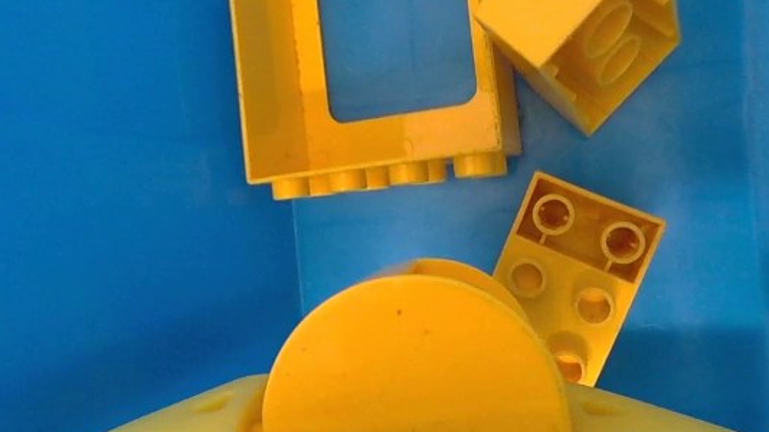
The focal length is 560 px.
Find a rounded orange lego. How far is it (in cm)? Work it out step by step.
Pixel: (415, 383)
Edges: (264, 400), (566, 400)
Span in the image = 566 − 264 = 302 px
Physical span ≈ 3.5 cm
Distance from the camera = focal length × physical span / span in the image = 560 × 3.5 / 302 = 6.5 cm
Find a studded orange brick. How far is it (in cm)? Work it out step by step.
Pixel: (581, 272)
Edges: (501, 252), (629, 306)
Span in the image = √((629 − 501)² + (306 − 252)²) = 139 px
Physical span ≈ 3.1 cm
Distance from the camera = focal length × physical span / span in the image = 560 × 3.1 / 139 = 12.5 cm
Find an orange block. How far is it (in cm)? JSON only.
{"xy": [581, 9], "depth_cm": 9.8}
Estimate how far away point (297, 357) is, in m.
0.065
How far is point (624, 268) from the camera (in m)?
0.127
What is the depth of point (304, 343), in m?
0.065
